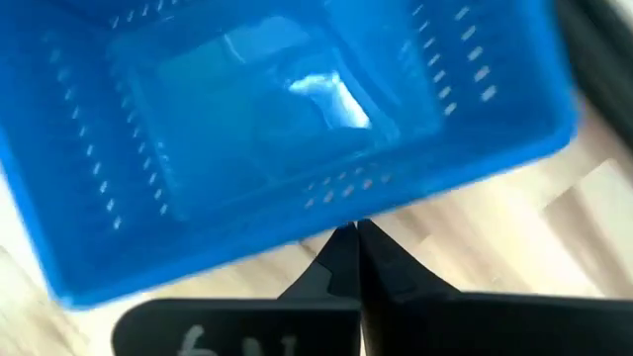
**Question:** Could you estimate how far pixel (490, 81) is from the camera?
(A) 12mm (B) 119mm (C) 25mm (D) 55mm
**Answer:** B

**Question:** Which of pixel (373, 76) and pixel (341, 230) is at the front, depth-wise?
(A) pixel (373, 76) (B) pixel (341, 230)
**Answer:** B

**Question:** Compute the norm of the vector from pixel (425, 71) to pixel (373, 76).
(A) 39mm (B) 25mm
**Answer:** B

**Question:** How far from the camera would you say pixel (425, 71) is?
(A) 99mm (B) 151mm
**Answer:** B

**Question:** I need to know: is pixel (232, 82) over 90mm from the camera?
(A) No (B) Yes
**Answer:** B

**Question:** Estimate the true distance between pixel (341, 230) and pixel (447, 235).
(A) 149mm (B) 89mm
**Answer:** B

**Question:** Now find how far pixel (490, 81) is from pixel (325, 138).
(A) 119mm (B) 194mm (C) 73mm
**Answer:** C

